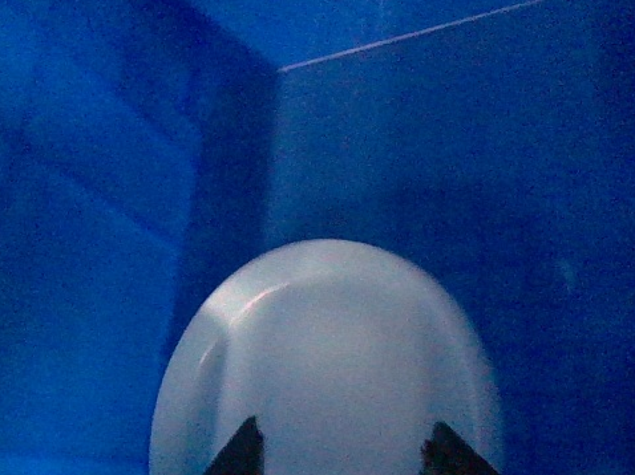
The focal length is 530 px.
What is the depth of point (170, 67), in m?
0.331
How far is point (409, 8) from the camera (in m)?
0.308
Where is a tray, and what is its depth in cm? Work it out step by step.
Pixel: (324, 342)
Opposite edges: (152, 431), (500, 431)
Apparent size = 500 − 152 = 348 px
Physical size ≈ 18.0 cm
Depth = focal length × physical size ÷ apparent size = 530 × 18.0 ÷ 348 = 27.4 cm
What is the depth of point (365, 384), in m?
0.266
